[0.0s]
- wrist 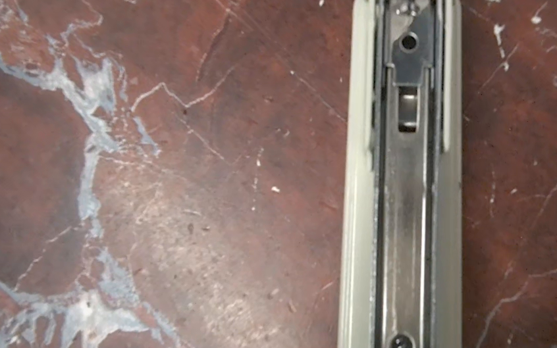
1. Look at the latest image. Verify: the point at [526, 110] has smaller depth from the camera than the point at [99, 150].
Yes.
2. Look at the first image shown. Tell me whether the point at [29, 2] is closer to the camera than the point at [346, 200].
No.
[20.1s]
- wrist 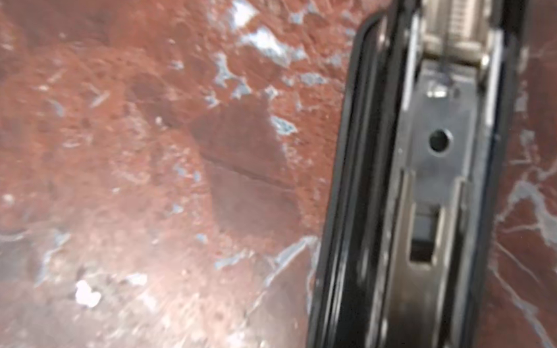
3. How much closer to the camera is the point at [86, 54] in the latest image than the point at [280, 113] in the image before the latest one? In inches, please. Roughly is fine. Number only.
1
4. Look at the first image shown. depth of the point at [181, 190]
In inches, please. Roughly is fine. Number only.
6
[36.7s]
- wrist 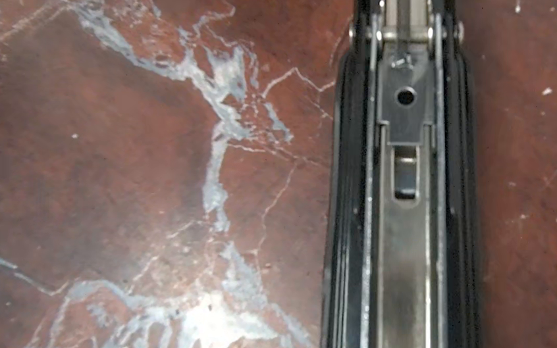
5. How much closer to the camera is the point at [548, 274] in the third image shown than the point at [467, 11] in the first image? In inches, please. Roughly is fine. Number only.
1
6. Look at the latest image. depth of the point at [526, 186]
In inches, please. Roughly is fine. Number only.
4
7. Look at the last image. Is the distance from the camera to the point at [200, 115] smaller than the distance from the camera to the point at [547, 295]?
No.
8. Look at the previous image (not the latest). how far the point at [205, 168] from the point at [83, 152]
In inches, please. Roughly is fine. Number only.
1
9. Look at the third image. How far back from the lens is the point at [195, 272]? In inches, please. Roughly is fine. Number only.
5
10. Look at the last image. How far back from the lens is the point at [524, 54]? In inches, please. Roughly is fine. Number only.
4
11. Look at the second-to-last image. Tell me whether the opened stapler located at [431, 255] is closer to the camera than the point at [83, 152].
Yes.
